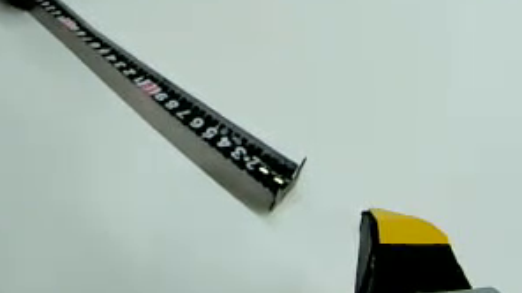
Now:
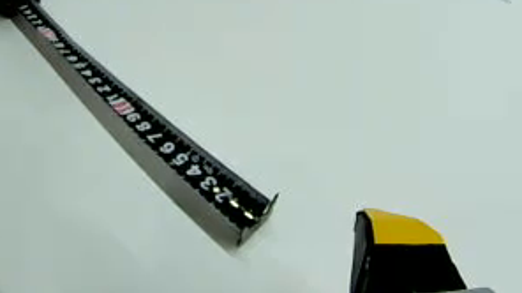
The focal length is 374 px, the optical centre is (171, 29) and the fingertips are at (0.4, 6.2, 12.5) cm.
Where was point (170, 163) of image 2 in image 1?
[200, 137]
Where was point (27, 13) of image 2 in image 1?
[45, 4]
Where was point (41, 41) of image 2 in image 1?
[62, 30]
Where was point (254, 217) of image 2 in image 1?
[285, 183]
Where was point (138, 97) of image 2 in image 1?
[164, 79]
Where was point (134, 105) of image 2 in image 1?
[161, 85]
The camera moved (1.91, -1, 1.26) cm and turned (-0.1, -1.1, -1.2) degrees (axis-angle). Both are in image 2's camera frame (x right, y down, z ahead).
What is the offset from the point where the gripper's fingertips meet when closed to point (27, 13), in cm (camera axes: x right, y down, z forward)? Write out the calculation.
In image 1: (45, 4)
Lens distortion: too large to triangulate
Depth ≈ 29.7 cm
Right of the camera ≈ -12.1 cm
Down from the camera ≈ -1.4 cm
Offset = (right, down, depth) - fingertips = (-12.1, -1.4, 29.7) - (0.4, 6.2, 12.5) = (-12.5, -7.6, 17.2) cm
Would the fingertips close on that exact spot? no
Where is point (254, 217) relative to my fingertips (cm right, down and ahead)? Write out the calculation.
In image 1: (285, 183)
Lens distortion: significant, but it mostly cancels in the depth
Without the rotation = (285, 183) rotated by (0.1, 1.1, 1.2) degrees = (290, 186)
Parallax in x = 290 - 254 = 36 px
Pixels from centre = 290 - 171 = 119 px
Depth = (focal length × move right - pixels from centre × move ahead) / parallax = (374 × 1.91 - 119 × 1.26) / 36 = (714.34 - 149.94) / 36 = 564.4 / 36 = 15.7 cm
Right of the camera ≈ 3.9 cm
Down from the camera ≈ 8.8 cm
Offset = (right, down, depth) - fingertips = (3.9, 8.8, 15.7) - (0.4, 6.2, 12.5) = (3.5, 2.6, 3.2) cm
Would the fingertips close on that exact spot? no
